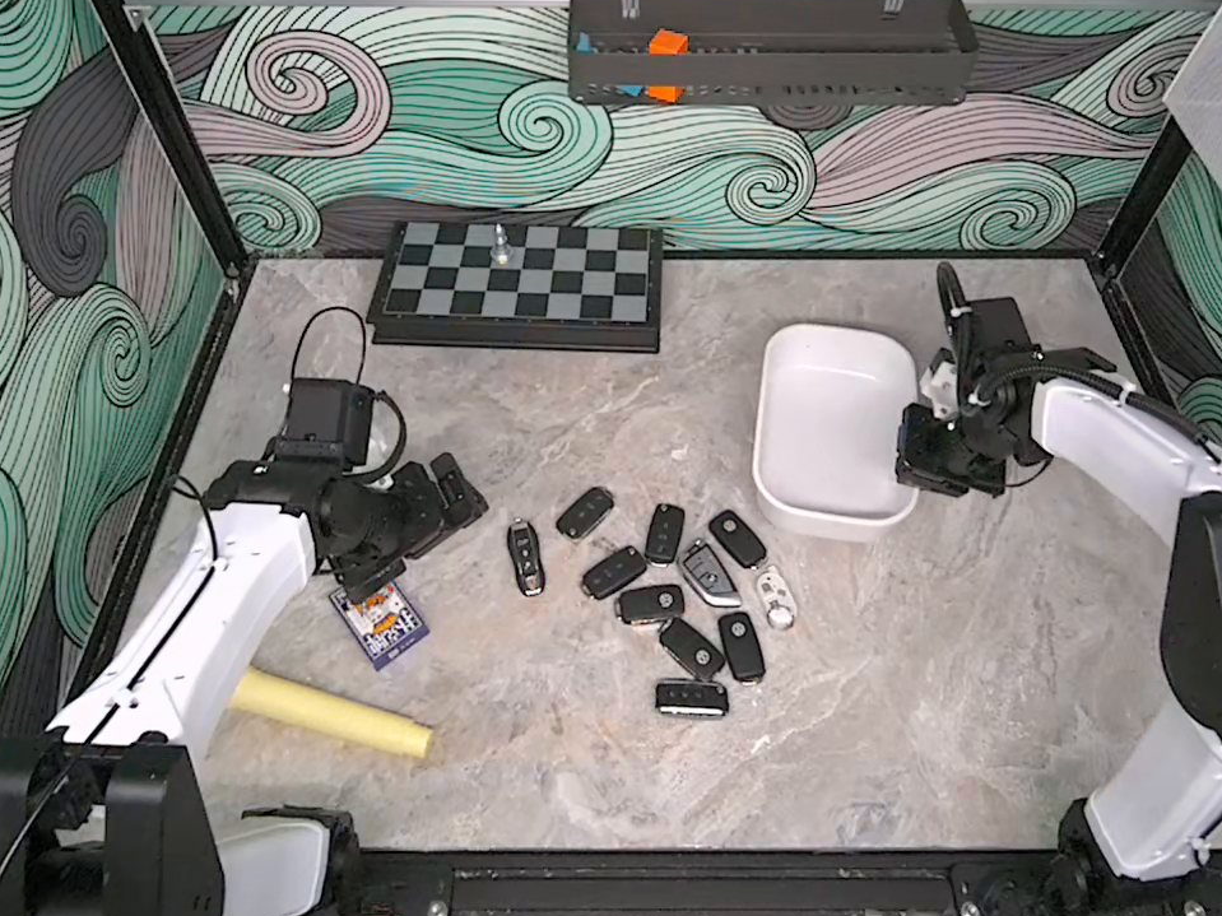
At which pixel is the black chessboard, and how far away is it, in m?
(560, 287), 1.155 m
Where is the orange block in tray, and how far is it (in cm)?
(663, 41), 88.4 cm
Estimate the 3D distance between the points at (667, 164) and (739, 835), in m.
0.748
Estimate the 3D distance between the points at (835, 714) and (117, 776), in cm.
63.2
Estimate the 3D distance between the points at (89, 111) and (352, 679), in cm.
63.9
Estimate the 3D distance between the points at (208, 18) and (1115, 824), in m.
1.111
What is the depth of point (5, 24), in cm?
83.5
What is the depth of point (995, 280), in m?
1.215
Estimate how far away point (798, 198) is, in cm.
121.5
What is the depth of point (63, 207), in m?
0.915
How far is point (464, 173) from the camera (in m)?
1.214
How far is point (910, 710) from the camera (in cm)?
86.1
